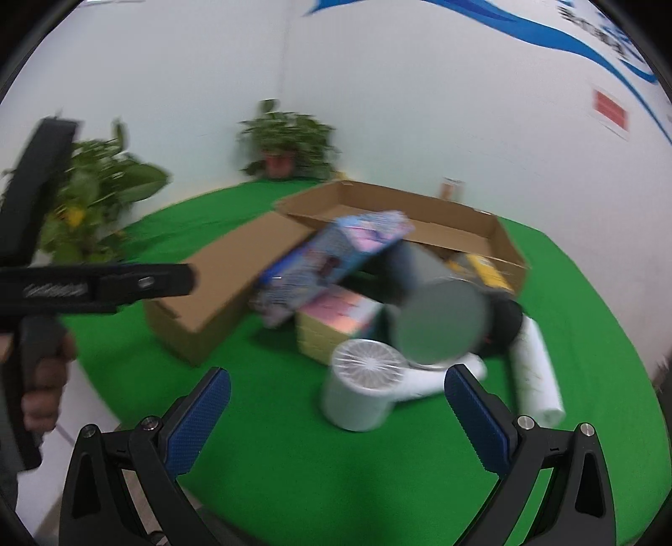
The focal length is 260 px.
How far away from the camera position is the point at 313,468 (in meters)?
0.165

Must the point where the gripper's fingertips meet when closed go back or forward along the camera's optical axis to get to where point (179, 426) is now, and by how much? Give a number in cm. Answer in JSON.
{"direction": "back", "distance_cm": 6.9}

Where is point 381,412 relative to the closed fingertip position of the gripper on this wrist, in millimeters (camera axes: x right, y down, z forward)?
(36, 68, 66)

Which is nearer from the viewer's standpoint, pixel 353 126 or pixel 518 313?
pixel 518 313

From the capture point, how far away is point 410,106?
3.342 feet

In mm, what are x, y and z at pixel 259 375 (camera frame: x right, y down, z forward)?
(-79, 90, 243)

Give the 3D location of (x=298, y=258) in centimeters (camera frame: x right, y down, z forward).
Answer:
(-3.5, -2.5, 23.0)

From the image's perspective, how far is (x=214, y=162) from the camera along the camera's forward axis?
1125mm

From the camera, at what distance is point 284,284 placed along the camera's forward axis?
0.799ft

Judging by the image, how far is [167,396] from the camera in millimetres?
203

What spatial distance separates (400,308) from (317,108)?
1.502m

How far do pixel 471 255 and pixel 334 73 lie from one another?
141.0cm

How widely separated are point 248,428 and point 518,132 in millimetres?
1361

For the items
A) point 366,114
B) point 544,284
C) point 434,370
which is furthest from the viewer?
point 366,114

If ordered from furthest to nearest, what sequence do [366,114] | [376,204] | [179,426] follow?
[366,114]
[376,204]
[179,426]

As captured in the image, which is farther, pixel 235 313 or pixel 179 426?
pixel 235 313

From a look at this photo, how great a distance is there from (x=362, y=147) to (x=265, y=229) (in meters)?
1.103

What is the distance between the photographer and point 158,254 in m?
0.478

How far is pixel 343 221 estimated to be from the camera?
20.8 cm

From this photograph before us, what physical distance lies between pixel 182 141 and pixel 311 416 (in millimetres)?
1267

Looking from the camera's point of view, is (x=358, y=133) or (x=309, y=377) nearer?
(x=309, y=377)

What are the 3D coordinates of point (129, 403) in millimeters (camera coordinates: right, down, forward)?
(-216, 121, 182)

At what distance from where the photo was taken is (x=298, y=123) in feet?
3.986

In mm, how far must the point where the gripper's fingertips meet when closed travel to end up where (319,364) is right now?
145

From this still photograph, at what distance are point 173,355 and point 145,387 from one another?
0.055m

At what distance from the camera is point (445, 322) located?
217 mm

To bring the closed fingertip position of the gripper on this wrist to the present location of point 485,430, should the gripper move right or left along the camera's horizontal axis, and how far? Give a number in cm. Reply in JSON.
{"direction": "right", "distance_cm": 4.9}
